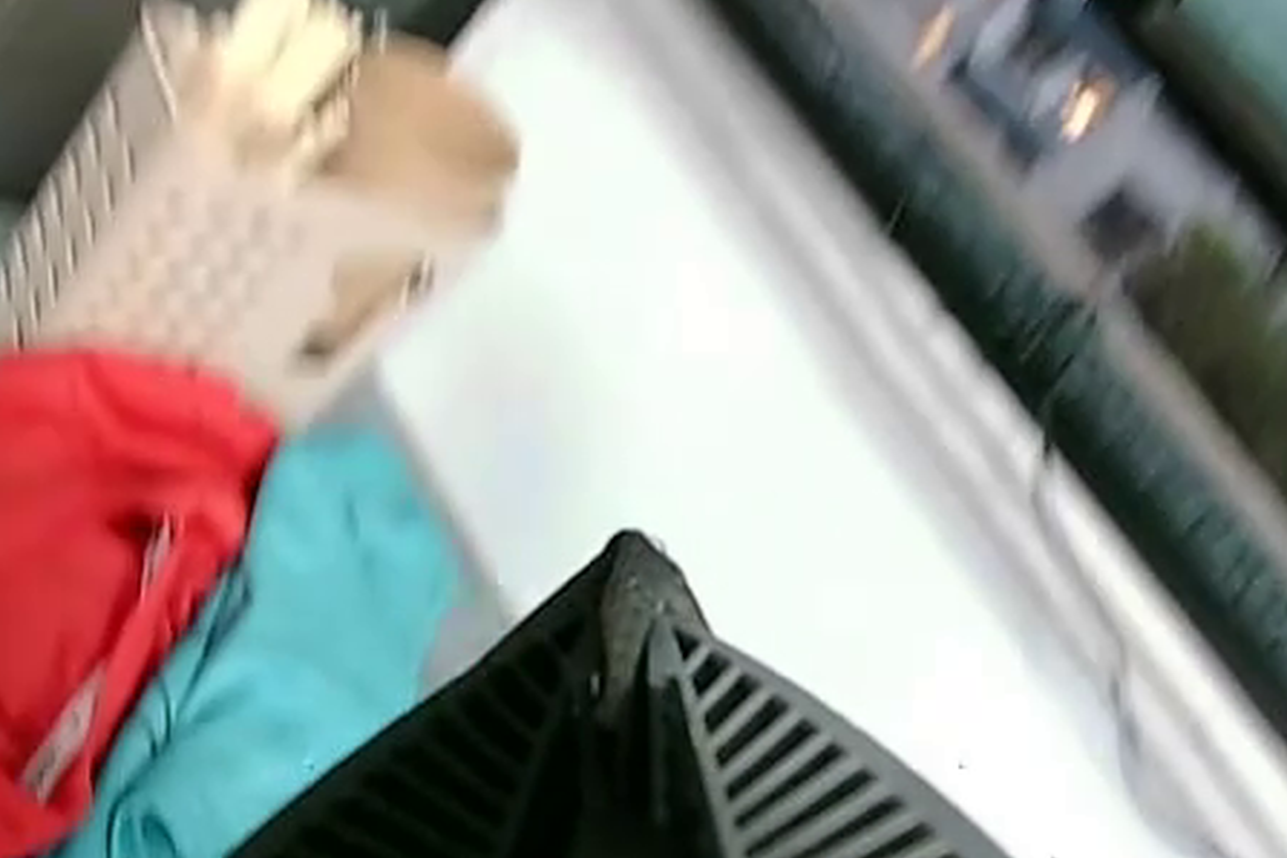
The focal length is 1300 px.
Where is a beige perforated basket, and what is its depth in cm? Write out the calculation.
Position in the image: (185, 231)
Edges: (55, 167), (466, 256)
Span in pixels = sqrt((466 - 55)^2 + (256 - 167)^2) = 421 px
Real span: about 15.3 cm
Depth = focal length * real span / span in pixels = 1300 * 15.3 / 421 = 47.2 cm
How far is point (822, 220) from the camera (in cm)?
54.7
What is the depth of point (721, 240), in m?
0.570
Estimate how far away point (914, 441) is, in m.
0.524
